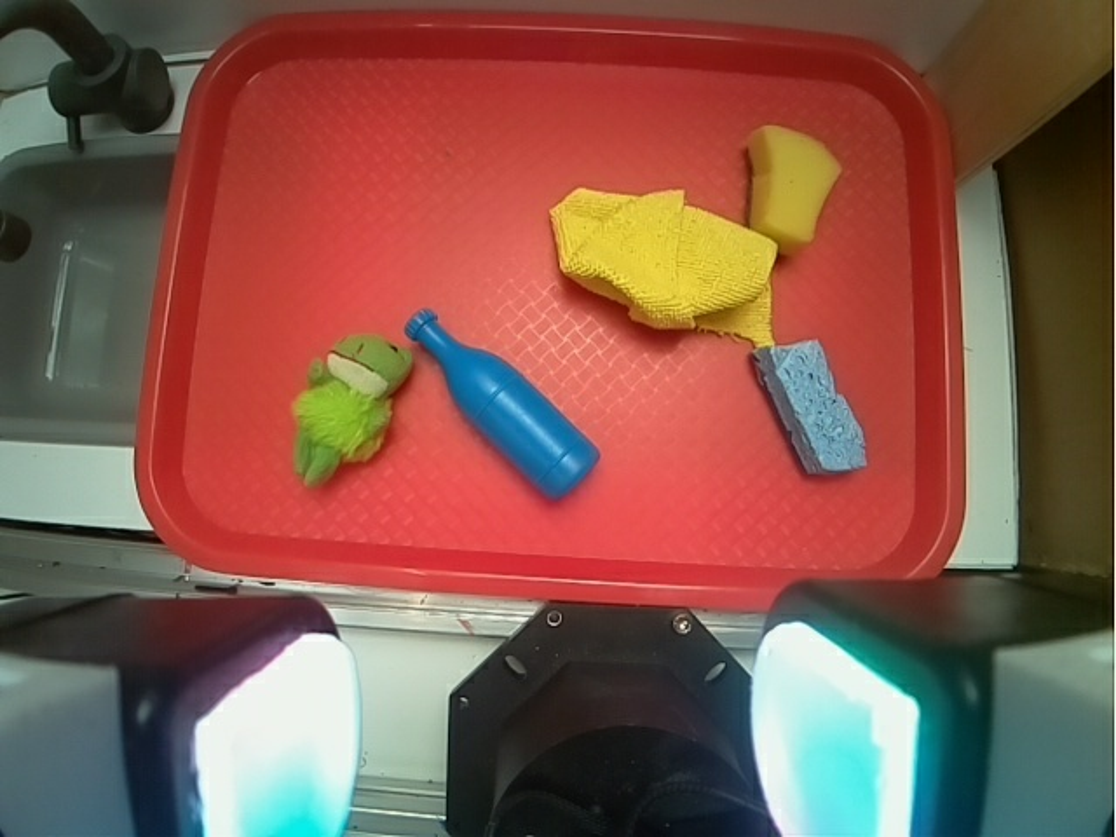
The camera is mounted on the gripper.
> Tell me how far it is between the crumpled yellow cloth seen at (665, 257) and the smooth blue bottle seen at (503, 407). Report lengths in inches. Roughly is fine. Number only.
4
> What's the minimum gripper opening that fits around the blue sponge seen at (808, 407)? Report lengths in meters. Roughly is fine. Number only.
0.03
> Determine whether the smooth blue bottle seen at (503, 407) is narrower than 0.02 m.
No.
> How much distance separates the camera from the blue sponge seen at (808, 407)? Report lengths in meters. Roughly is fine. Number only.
0.27
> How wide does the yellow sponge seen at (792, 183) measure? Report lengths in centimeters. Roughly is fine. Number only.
4
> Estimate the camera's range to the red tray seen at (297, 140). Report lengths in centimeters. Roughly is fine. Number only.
31
